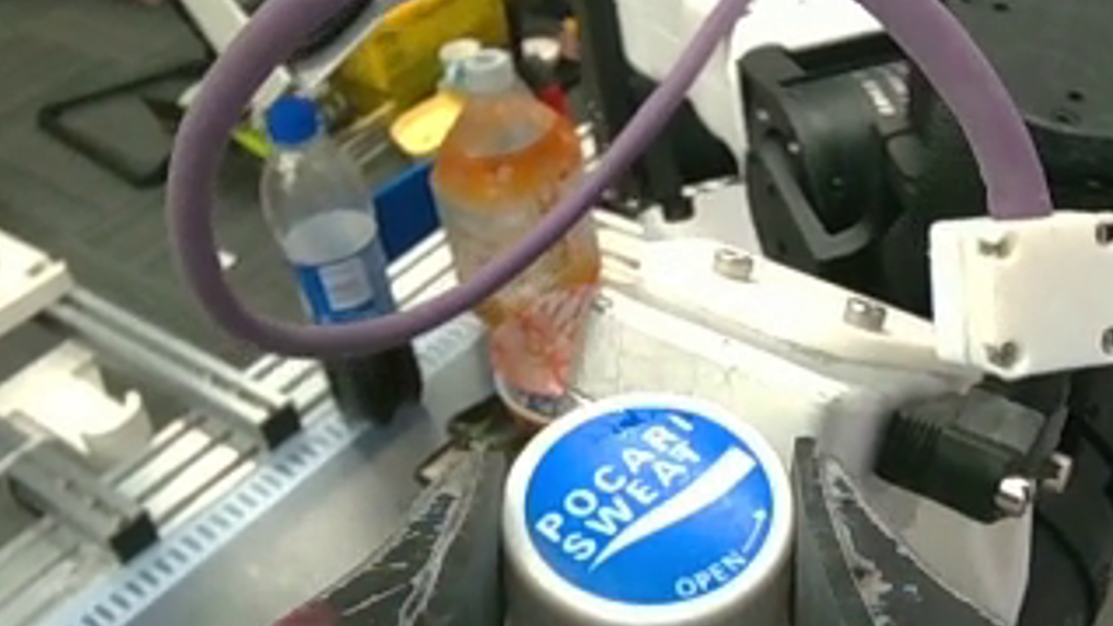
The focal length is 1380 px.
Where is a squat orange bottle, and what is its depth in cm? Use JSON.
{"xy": [509, 162], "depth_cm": 90.1}
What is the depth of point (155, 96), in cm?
292.1
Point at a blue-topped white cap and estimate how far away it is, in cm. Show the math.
Location: (649, 508)
Edge pixels: (509, 559), (789, 559)
Apparent size = 789 − 509 = 280 px
Real size ≈ 2.4 cm
Depth = focal length × real size / apparent size = 1380 × 2.4 / 280 = 11.8 cm
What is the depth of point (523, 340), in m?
0.834
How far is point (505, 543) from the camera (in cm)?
12.1
